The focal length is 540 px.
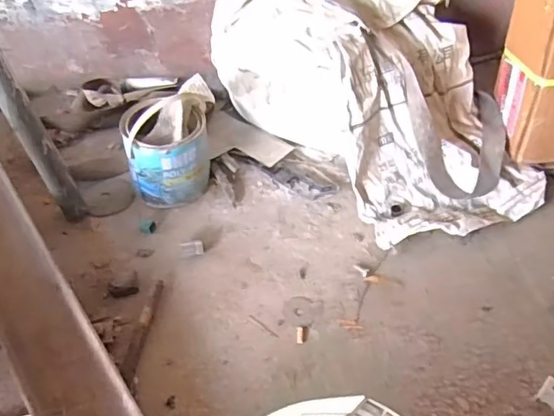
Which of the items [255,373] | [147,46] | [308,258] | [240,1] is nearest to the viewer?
[255,373]

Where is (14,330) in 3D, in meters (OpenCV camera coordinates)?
(-0.399, 0.185, 0.816)

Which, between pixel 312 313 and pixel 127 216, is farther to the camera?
pixel 127 216

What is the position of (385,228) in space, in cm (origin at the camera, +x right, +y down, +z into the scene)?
(20.2, 3.8, 100.7)

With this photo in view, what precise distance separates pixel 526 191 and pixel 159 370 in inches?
30.55

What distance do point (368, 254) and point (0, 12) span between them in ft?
3.045

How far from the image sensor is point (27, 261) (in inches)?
35.19

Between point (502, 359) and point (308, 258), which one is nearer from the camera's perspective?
point (502, 359)

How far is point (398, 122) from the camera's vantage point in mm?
1060

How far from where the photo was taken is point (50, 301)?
86.3 centimetres

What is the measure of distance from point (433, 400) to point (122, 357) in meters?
0.478

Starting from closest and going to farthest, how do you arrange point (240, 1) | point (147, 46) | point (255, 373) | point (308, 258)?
point (255, 373)
point (308, 258)
point (240, 1)
point (147, 46)

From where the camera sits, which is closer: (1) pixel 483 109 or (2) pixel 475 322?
(2) pixel 475 322

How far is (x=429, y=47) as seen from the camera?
1.100 meters

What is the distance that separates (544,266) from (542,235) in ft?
0.242

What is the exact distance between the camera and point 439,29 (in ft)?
3.669

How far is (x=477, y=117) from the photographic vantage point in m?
1.187

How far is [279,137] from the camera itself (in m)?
1.177

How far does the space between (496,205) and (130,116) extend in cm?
73.9

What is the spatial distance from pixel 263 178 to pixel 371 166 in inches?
8.86

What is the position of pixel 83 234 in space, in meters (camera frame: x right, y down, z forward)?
(-0.364, 0.050, 1.006)

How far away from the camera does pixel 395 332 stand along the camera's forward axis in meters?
0.888

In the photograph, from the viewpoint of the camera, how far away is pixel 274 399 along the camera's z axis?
81.8cm
